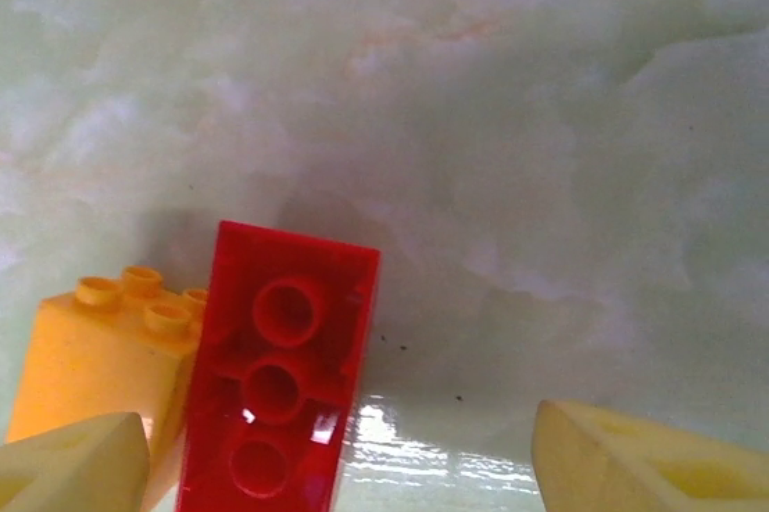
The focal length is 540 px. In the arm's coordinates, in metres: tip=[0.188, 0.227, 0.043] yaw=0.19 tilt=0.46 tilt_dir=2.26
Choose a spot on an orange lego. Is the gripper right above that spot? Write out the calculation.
Orange lego: pixel (103, 360)
Where the gripper would land: (350, 410)
Gap right in the picture ≈ -0.045 m
Gap up in the picture ≈ 0.011 m
Picture right, in the arm's axes = (cos(yaw), sin(yaw)) = (cos(0.19), sin(0.19)) = (0.982, 0.189)
Picture up, in the arm's axes = (-sin(yaw), cos(yaw)) = (-0.189, 0.982)
Move = gap right × picture right + gap up × picture up = -0.045 × (0.982, 0.189) + 0.011 × (-0.189, 0.982) = (-0.046, 0.002) m
New position = tip + move = (0.188, 0.227) + (-0.046, 0.002) = (0.142, 0.229) m
Distance to move = √((-0.046)² + 0.002²) = 0.046 m
Lined up (within 0.02 m)? 0.046 ≥ 0.02, so no
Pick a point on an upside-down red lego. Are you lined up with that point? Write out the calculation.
Upside-down red lego: pixel (275, 387)
Where the gripper would land: (350, 410)
Gap right in the picture ≈ -0.016 m
Gap up in the picture ≈ 0.004 m
Picture right, in the arm's axes = (cos(yaw), sin(yaw)) = (cos(0.19), sin(0.19)) = (0.982, 0.189)
Picture up, in the arm's axes = (-sin(yaw), cos(yaw)) = (-0.189, 0.982)
Move = gap right × picture right + gap up × picture up = -0.016 × (0.982, 0.189) + 0.004 × (-0.189, 0.982) = (-0.016, 0.001) m
New position = tip + move = (0.188, 0.227) + (-0.016, 0.001) = (0.172, 0.228) m
Distance to move = √((-0.016)² + 0.001²) = 0.016 m
Lined up (within 0.02 m)? 0.016 < 0.02, so yes
